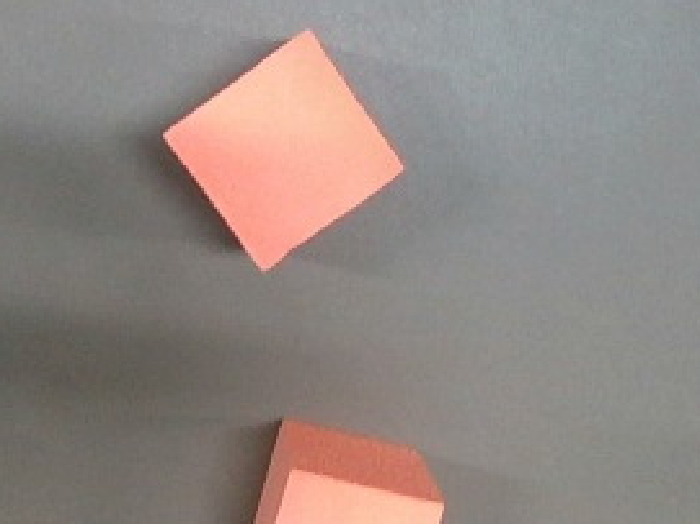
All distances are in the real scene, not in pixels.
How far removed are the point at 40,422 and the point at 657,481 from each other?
0.873 ft

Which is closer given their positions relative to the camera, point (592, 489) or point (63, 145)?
point (63, 145)

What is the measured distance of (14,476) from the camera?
1.348 feet

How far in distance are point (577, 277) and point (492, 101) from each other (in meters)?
0.08

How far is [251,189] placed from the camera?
34.2 cm

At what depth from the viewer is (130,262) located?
15.75 inches

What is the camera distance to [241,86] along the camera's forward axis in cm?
33.6

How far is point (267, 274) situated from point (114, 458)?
0.10 metres

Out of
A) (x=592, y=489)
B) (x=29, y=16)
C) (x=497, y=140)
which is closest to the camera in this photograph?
(x=29, y=16)

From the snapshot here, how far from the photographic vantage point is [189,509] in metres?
0.42

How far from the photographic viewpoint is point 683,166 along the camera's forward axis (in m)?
0.42

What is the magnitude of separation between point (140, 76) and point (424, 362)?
0.17 meters

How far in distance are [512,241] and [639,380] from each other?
84mm

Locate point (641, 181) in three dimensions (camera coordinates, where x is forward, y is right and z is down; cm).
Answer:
(41.8, 12.1, -3.4)

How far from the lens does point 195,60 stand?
15.31 inches

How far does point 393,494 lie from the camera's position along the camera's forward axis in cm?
36.8

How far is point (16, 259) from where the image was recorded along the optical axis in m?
0.40

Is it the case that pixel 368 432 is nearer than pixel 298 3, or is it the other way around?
pixel 298 3

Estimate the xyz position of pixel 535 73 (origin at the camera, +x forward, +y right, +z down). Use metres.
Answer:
(0.405, 0.075, -0.076)

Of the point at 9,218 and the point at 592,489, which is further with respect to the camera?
the point at 592,489

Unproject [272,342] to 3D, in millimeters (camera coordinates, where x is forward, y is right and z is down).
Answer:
(413, -32, 33)

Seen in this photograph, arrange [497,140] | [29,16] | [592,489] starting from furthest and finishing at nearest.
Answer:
1. [592,489]
2. [497,140]
3. [29,16]

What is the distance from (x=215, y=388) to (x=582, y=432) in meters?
0.16
